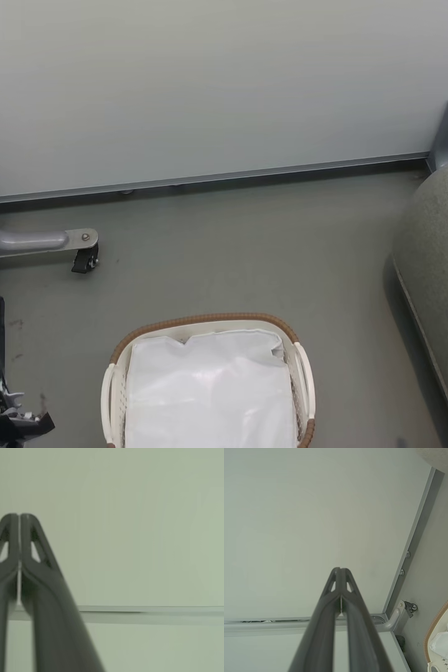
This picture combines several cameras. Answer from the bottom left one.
- Estimate the camera's range to point [96, 613]. In m, please. Round it.
= 0.93
- Which has the lower depth value, point [175, 619] or the pale panel @ [110, 449]?
= pale panel @ [110, 449]
- depth from camera for point [53, 470]
In m, please. Round it.
= 0.61
- Give me the range from the camera to point [61, 468]. In m, please. Round it.
= 0.61
- If I'm looking through this camera, how far away is point [127, 582], in m? Round it.
= 0.86
- How far do you reckon point [96, 613] is from point [127, 582], in m? Round it.
= 0.15
- Point [187, 466] is how far from the camera, in m? Round it.
= 0.63
